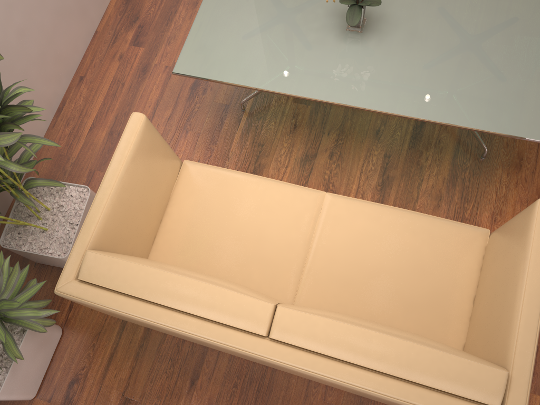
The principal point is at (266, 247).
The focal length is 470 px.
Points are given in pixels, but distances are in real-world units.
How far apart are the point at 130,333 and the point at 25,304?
558mm

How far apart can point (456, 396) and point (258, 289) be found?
96cm

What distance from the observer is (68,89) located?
318 cm

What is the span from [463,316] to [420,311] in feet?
0.60

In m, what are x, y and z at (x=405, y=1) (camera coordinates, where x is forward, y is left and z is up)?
(2.34, -0.70, 1.24)

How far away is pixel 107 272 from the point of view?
1.81m

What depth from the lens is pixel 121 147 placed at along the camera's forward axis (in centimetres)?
202

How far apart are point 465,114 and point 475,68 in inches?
10.0

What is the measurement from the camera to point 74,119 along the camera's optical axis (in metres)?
3.09

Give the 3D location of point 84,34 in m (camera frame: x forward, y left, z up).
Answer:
(3.20, 1.26, 1.47)

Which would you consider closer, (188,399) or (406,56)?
(406,56)

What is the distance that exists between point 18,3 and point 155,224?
157cm

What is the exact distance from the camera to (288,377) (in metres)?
2.40

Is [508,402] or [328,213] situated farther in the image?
[328,213]

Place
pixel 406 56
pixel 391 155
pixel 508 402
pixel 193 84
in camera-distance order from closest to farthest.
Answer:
pixel 508 402
pixel 406 56
pixel 391 155
pixel 193 84

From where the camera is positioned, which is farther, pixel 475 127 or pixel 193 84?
pixel 193 84

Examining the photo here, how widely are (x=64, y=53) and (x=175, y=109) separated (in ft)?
2.76

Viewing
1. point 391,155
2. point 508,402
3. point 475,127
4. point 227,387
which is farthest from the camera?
point 391,155

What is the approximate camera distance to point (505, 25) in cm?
222

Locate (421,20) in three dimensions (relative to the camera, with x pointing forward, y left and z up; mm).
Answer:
(2295, -765, 1121)

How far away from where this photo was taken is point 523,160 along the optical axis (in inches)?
102

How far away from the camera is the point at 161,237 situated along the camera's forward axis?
2.30m

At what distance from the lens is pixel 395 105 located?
2171 mm
